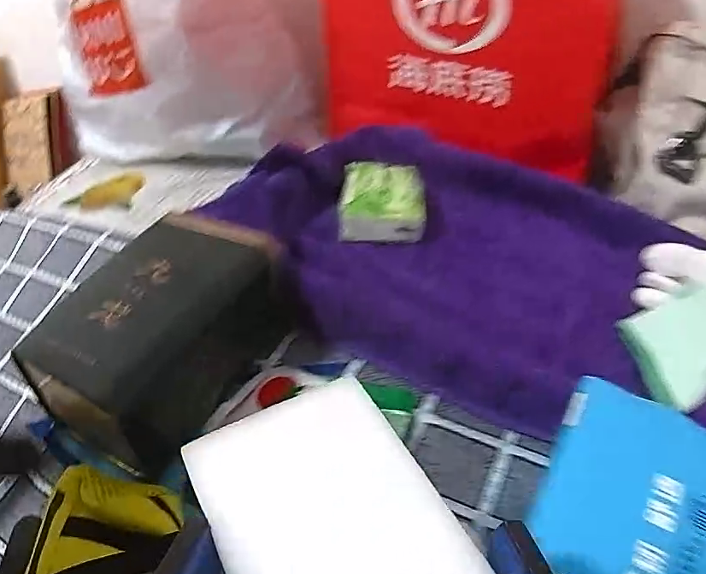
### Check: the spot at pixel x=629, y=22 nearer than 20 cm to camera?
No

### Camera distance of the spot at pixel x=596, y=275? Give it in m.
0.333 m

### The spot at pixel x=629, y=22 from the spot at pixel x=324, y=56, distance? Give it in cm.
29.1 cm

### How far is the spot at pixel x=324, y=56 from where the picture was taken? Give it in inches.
18.6 in

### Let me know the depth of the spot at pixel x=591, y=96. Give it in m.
0.343 m

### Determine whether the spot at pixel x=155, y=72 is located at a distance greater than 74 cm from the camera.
No

